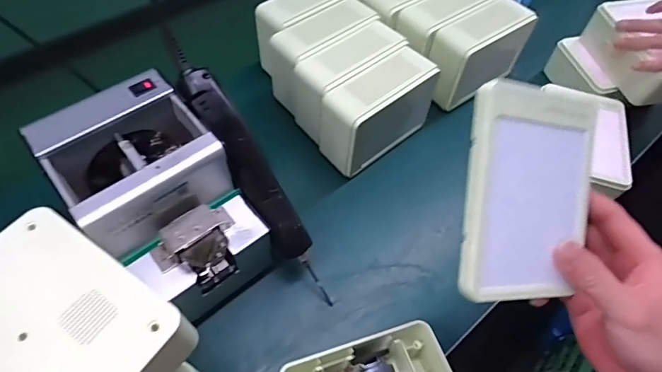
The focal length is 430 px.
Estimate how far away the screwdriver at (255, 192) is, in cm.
42.5
